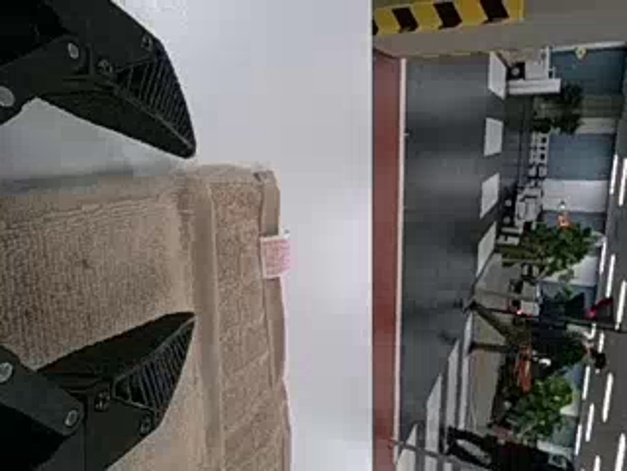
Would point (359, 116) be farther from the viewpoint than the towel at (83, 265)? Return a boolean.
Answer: true
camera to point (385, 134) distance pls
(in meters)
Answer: 2.585 meters
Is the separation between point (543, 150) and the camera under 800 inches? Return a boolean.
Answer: true
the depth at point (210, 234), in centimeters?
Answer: 23.0 centimeters
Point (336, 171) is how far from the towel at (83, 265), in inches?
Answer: 8.7 inches
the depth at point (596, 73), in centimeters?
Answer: 1084.0 centimeters
